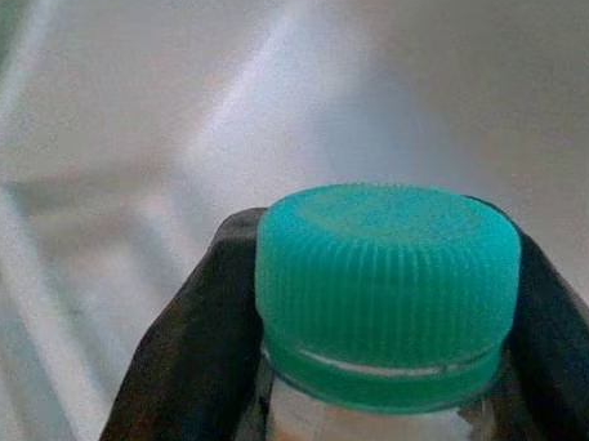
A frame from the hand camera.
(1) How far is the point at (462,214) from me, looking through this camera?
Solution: 2.6 in.
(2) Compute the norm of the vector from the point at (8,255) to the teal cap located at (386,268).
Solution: 7.1 in.
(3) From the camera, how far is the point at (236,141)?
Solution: 8.7 in.
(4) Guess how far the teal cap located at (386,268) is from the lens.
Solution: 2.2 in.
